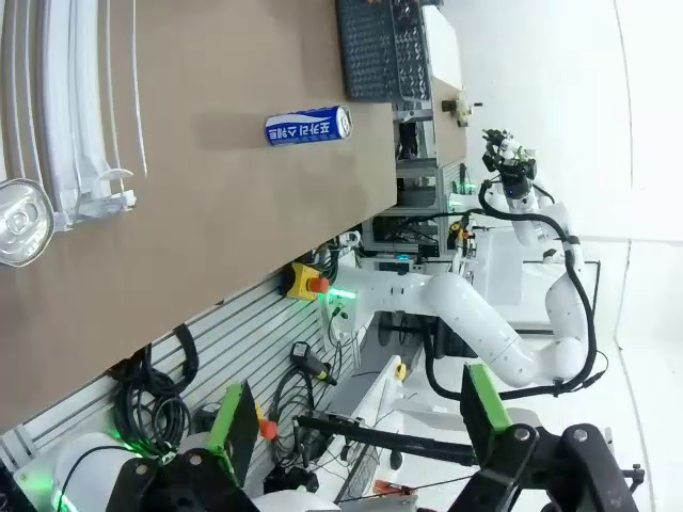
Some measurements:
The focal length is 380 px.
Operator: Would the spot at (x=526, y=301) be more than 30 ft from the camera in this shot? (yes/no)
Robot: No.
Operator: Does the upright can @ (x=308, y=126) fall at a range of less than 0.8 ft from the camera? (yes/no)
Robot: No.
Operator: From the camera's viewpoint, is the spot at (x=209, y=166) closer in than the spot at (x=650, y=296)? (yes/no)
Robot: Yes.
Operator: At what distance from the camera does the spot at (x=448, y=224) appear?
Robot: 9.2 ft.
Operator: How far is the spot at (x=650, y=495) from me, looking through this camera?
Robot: 7.7 ft.
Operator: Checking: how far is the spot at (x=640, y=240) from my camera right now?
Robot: 12.1 ft.
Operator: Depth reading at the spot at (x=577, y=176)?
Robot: 12.9 ft.
